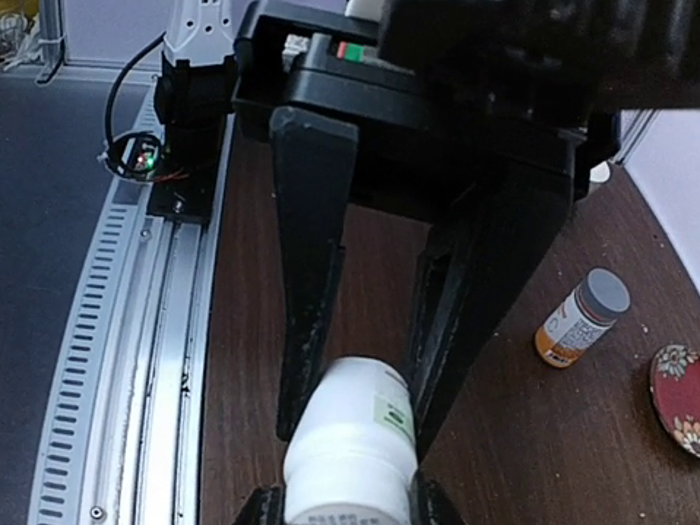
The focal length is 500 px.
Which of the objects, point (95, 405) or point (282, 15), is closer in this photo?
point (282, 15)

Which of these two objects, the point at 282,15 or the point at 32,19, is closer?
the point at 282,15

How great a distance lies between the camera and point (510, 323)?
515 millimetres

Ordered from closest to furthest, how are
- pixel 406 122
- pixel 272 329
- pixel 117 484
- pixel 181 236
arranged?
pixel 406 122 → pixel 117 484 → pixel 272 329 → pixel 181 236

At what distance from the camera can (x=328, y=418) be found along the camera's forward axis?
0.100m

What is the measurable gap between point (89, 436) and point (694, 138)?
938 millimetres

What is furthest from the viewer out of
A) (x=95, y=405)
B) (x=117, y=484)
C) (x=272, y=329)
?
(x=272, y=329)

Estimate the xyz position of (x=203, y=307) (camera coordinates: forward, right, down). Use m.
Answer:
(0.439, -0.133, 0.042)

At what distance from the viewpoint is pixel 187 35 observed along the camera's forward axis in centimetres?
40.3

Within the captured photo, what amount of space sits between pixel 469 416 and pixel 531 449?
0.070 meters

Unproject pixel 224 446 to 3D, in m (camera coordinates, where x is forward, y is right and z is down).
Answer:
(0.364, -0.098, 0.145)

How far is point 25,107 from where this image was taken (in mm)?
546

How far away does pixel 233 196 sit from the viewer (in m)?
0.538

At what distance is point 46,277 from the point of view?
409mm

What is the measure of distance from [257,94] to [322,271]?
0.051 m

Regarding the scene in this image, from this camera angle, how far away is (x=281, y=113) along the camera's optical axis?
0.334ft

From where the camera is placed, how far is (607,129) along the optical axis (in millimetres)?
109

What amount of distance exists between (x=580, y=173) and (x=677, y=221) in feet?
2.613

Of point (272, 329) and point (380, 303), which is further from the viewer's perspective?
point (380, 303)

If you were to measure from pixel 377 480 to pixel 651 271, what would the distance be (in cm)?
71.5

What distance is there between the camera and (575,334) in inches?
17.62

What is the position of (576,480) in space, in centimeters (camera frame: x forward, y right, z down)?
(40.9, 21.5, 20.9)
